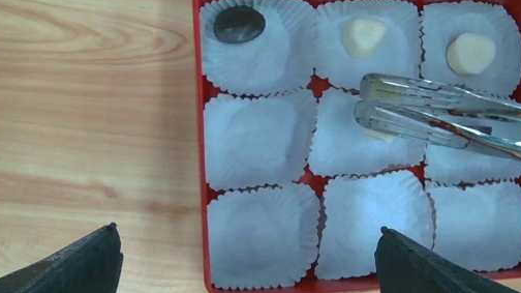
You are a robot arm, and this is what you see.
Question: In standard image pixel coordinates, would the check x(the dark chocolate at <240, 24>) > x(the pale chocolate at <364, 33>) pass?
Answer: No

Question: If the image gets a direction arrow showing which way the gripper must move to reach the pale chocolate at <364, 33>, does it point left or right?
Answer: Right

